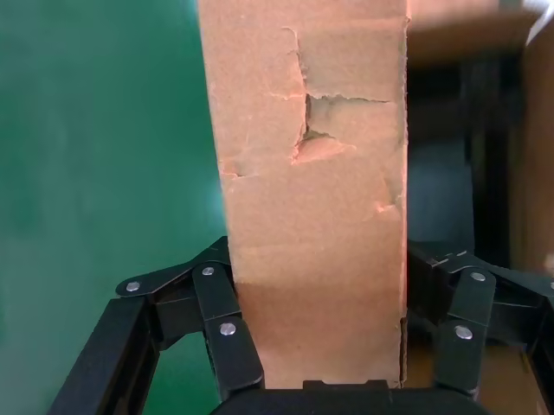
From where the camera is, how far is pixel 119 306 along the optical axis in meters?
0.107

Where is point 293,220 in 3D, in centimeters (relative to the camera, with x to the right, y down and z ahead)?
(0.5, 0.4, 11.3)

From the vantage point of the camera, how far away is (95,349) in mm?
91

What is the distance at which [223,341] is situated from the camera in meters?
0.091

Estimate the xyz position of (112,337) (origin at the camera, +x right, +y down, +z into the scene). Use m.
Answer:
(-0.041, 0.032, 0.095)

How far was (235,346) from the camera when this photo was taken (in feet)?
0.293

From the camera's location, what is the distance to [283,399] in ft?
0.234

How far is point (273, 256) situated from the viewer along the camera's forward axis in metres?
0.117

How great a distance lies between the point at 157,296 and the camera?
0.115 m

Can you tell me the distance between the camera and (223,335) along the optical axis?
0.305 ft

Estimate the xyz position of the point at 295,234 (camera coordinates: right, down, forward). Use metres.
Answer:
(0.006, 0.008, 0.114)

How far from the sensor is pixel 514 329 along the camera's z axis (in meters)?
0.108
